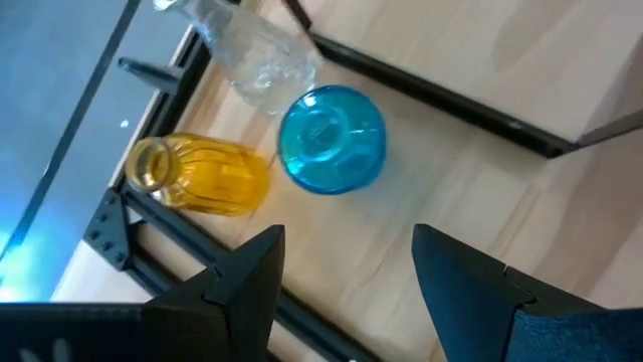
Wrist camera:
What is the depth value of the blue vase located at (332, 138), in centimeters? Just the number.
18.7

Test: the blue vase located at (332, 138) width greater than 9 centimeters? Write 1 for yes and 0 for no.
0

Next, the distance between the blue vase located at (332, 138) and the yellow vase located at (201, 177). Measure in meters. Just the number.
0.097

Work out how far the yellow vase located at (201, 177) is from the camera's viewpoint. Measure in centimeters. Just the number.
22.1

